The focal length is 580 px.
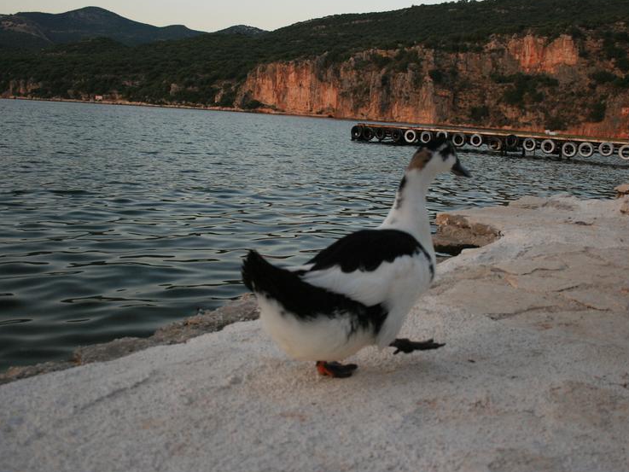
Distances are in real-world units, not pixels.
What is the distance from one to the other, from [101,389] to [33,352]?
206 cm

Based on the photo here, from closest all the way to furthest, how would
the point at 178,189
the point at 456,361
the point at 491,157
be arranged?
1. the point at 456,361
2. the point at 178,189
3. the point at 491,157

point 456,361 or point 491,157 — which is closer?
point 456,361

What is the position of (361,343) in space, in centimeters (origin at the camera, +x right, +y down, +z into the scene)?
(23, 53, 290)

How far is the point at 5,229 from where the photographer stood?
28.2ft

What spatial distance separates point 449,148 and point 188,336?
84.7 inches

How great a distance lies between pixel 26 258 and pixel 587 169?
90.7 feet

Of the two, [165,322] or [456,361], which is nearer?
[456,361]

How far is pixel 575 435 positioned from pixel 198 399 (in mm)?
1702

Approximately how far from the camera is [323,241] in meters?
8.94

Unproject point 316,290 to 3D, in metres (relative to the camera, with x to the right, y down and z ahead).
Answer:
(0.01, 0.25, 2.63)

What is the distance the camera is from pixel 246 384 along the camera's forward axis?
118 inches

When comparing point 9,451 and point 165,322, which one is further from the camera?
point 165,322

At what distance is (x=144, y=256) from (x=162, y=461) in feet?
18.3

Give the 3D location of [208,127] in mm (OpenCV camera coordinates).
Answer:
(-8672, -8912, 47410)

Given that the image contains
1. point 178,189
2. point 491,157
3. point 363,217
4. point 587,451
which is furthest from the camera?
point 491,157

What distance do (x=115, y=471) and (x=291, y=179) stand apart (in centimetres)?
1480

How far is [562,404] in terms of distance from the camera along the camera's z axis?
2.74 metres

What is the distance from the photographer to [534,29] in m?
73.7

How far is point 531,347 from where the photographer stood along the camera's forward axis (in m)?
3.42

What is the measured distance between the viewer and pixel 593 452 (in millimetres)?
2337

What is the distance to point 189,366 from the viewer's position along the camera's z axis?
128 inches

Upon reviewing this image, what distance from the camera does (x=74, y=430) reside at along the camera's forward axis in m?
2.54
